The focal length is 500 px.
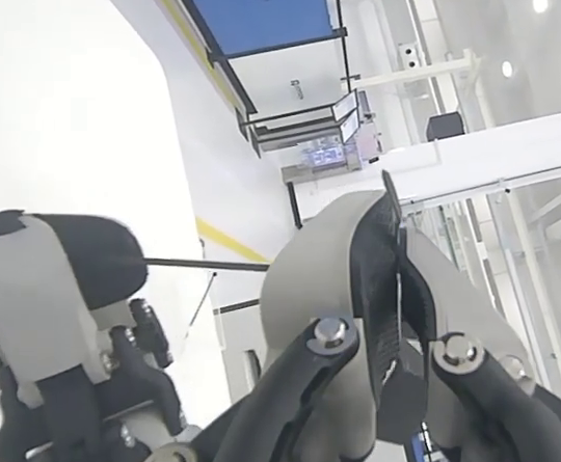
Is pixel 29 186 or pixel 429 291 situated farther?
pixel 29 186

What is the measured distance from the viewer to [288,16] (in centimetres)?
312.5

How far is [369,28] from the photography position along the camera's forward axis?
4888 mm

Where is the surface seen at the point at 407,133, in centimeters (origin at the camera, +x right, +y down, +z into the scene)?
(137.7, -106.0, 489.6)

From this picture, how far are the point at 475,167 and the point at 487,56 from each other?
231.7 cm

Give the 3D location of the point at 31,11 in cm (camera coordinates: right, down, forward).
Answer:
(-20.4, -18.7, 46.1)

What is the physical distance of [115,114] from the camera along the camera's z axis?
1.849 ft

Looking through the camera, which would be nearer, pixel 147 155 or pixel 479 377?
pixel 479 377

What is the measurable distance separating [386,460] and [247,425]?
1.043 meters

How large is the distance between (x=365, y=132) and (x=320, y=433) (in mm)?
4408

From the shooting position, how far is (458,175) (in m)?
3.044

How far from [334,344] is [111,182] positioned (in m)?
0.469

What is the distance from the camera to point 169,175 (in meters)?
0.658

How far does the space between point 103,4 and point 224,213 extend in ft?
7.815

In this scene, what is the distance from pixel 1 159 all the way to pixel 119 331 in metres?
0.232

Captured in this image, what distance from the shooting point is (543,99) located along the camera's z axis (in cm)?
379.9

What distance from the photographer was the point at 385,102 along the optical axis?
16.125 ft

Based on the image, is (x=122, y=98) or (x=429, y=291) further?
(x=122, y=98)

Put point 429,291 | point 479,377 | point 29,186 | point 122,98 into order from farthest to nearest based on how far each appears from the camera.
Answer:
point 122,98, point 29,186, point 429,291, point 479,377

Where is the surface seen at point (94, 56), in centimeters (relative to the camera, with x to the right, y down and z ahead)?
(-18.6, -18.2, 54.9)

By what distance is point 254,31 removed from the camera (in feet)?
10.650

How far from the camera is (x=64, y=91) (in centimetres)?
47.9

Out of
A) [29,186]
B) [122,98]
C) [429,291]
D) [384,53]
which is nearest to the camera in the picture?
[429,291]
